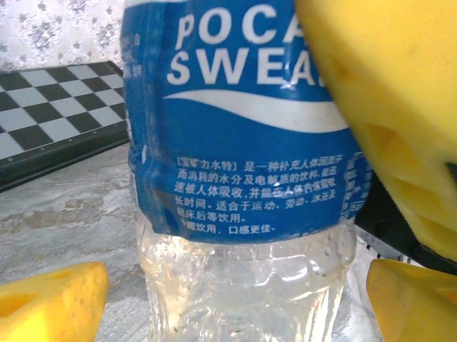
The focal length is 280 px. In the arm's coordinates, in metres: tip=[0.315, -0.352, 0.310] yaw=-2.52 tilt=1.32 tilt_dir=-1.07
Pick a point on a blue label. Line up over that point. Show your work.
Blue label: pixel (246, 156)
Spot straight below the gripper: (235, 276)
Error right in the picture ≈ -0.021 m (measured parallel to the ground, though from here the point appears right of the landing spot)
Error up in the picture ≈ -0.006 m (measured parallel to the ground, though from here the point appears above the landing spot)
Picture right, in the arm's axes = (cos(yaw), sin(yaw)) = (cos(-2.52), sin(-2.52)) = (-0.813, -0.582)
Picture up, in the arm's axes = (-sin(yaw), cos(yaw)) = (0.582, -0.813)
Move = error right × picture right + error up × picture up = -0.021 × (-0.813, -0.582) + (-0.006) × (0.582, -0.813) = (0.014, 0.017) m
New position = tip + move = (0.315, -0.352) + (0.014, 0.017) = (0.329, -0.335) m
Length of the move = √(0.014² + 0.017²) = 0.022 m
Lined up to begin with (within 0.02 m)? 0.022 ≥ 0.02, so no
